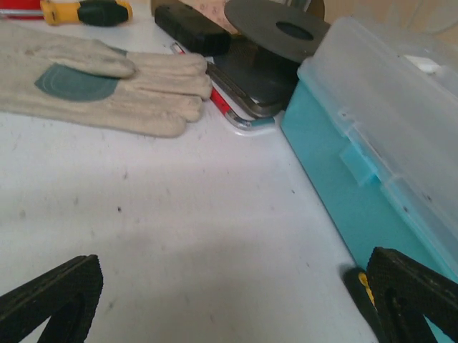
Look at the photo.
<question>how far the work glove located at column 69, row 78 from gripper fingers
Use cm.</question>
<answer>26.3 cm away.</answer>
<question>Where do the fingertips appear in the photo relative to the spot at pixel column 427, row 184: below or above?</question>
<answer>In the photo, the fingertips are below the spot at pixel column 427, row 184.</answer>
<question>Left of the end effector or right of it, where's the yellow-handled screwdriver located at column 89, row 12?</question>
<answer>I'd say left.</answer>
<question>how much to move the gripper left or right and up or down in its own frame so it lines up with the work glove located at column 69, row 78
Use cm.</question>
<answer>Shift 15.9 cm left and 3.1 cm up.</answer>
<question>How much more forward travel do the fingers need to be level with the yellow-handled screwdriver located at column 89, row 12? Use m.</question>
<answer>0.334 m or so.</answer>
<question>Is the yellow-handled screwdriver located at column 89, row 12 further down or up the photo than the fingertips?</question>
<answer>The yellow-handled screwdriver located at column 89, row 12 is further up in the photo.</answer>
